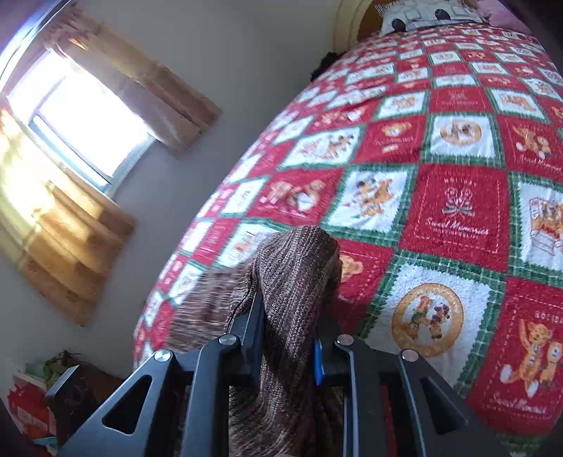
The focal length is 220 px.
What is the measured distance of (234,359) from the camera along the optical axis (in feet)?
0.225

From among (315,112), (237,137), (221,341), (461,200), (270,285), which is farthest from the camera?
(237,137)

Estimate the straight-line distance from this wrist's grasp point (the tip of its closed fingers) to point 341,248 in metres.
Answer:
0.078

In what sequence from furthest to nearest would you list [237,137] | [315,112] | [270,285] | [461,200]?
[237,137], [315,112], [461,200], [270,285]

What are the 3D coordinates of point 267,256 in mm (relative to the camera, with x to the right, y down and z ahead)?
(-8, 7, 109)

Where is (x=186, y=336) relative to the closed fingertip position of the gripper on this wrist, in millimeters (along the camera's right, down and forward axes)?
(-92, 53, 46)

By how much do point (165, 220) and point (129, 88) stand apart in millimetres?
846

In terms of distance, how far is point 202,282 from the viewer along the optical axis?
0.814 ft

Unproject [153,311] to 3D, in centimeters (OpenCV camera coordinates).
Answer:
(-27.3, 14.5, 37.6)

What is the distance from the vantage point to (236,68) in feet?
3.769

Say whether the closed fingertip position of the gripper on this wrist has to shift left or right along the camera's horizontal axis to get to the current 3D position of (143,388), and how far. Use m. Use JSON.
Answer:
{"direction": "left", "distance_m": 0.047}

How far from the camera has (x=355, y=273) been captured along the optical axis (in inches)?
6.30

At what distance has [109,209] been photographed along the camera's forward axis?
876mm

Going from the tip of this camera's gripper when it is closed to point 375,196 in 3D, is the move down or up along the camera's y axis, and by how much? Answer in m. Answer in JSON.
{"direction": "up", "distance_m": 0.079}

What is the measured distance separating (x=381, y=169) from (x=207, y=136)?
1266 millimetres

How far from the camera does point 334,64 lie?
677 mm

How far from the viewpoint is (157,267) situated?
113.9 cm

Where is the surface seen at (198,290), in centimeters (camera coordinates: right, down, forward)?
(-10.0, 5.8, 23.7)

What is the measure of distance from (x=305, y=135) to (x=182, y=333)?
36.5cm

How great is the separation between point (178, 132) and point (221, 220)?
3.110ft

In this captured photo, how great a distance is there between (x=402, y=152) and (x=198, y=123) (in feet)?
3.998

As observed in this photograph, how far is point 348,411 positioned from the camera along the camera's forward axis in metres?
0.045

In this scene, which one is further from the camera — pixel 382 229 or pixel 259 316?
pixel 382 229

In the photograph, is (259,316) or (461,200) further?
(461,200)

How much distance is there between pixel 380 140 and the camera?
8.68 inches

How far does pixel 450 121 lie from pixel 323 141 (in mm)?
195

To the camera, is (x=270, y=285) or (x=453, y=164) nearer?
(x=270, y=285)
